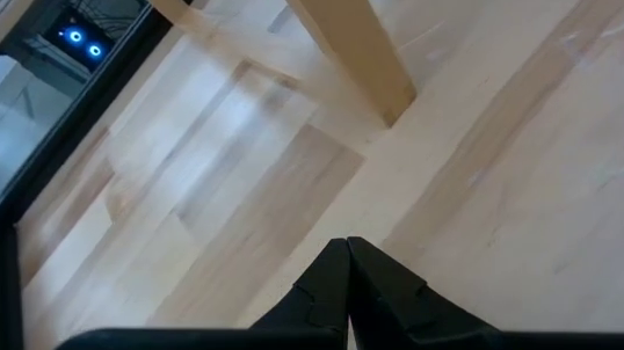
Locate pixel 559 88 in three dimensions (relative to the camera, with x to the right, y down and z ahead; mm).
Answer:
(84, -29, 130)

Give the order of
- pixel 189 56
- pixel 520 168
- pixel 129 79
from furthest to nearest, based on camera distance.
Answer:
pixel 129 79 > pixel 189 56 > pixel 520 168

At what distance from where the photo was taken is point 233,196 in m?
0.191

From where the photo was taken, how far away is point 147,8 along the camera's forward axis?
14.09 inches

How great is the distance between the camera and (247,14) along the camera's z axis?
0.907 ft

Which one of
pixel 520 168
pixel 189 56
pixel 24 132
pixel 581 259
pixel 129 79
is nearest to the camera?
pixel 581 259

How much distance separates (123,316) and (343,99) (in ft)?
0.528

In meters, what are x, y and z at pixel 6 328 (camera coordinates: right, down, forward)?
(-0.204, 0.102, 0.238)

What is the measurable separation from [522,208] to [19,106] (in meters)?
3.419

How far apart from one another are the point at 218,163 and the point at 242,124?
0.027 metres

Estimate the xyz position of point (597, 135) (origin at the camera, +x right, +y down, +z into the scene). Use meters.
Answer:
(0.087, -0.012, 0.117)

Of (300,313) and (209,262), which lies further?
(209,262)

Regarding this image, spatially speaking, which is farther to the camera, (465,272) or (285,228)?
(285,228)

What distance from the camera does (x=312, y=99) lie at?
0.192m

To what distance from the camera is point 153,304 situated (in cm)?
18.5

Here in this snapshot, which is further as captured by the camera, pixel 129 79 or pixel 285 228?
pixel 129 79

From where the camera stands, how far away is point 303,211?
0.534 feet

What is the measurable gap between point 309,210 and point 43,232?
255 mm

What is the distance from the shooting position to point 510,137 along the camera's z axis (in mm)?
131

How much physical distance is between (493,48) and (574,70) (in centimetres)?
3.1

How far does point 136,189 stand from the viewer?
0.810 ft

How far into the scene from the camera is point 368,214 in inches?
5.73

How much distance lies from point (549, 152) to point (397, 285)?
0.082 meters
